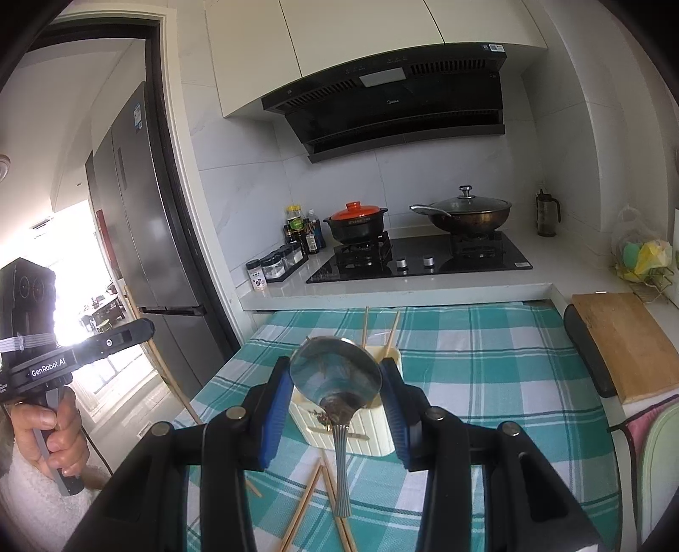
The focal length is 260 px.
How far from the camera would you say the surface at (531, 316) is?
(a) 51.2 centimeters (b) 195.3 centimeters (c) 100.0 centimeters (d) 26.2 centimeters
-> (a)
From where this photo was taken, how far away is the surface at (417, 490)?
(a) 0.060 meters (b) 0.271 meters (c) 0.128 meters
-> (b)
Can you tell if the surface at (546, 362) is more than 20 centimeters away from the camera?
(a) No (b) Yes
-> (b)
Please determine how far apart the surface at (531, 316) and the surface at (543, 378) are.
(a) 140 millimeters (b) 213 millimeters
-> (b)
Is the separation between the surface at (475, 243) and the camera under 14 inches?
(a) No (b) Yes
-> (a)
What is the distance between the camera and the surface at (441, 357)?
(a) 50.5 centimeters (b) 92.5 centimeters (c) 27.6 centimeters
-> (a)
